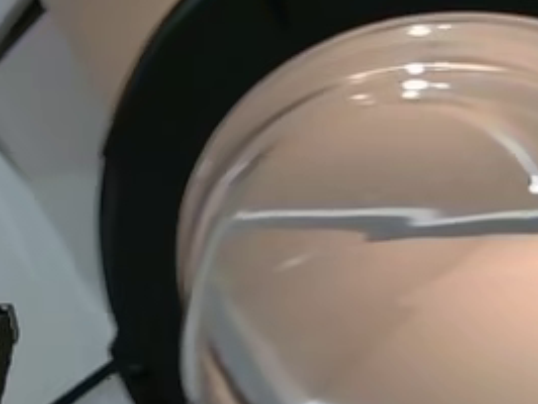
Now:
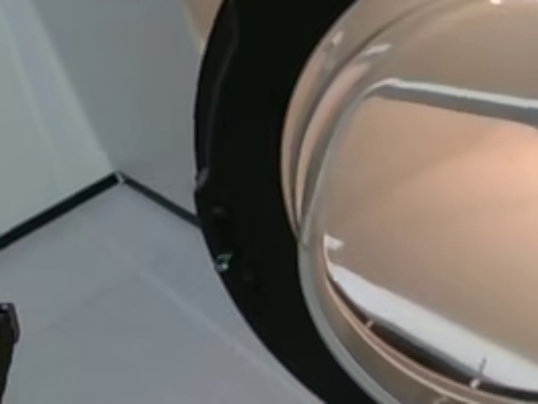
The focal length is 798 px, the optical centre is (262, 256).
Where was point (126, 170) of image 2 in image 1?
hidden
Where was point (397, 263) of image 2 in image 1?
[309, 396]
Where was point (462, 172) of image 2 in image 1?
[346, 289]
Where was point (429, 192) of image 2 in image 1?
[320, 315]
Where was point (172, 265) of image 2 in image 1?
out of view
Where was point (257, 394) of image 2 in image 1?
out of view
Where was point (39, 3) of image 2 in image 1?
[38, 192]
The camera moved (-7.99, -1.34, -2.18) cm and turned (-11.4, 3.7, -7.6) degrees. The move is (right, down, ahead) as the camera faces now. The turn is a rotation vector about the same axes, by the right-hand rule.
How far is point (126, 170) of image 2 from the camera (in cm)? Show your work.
In image 1: hidden, so can't triangulate
Depth by eye ≈ 165.7 cm
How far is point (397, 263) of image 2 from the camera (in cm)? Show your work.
In image 1: (309, 396)
Lens distortion: small
Without the rotation = (309, 396) rotated by (11.4, -3.7, 7.6) degrees = (249, 238)
Parallax in x = 249 − 397 = -148 px
Pixels from centre = 249 − 262 = -13 px
Depth = (focal length × move right − pixels from centre × move ahead) ÷ parallax = (798 × (-7.99) − (-13) × (-2.18)) ÷ (-148) = (-6376.02 − 28.34) ÷ (-148) = -6404.36 ÷ (-148) = 43.3 cm
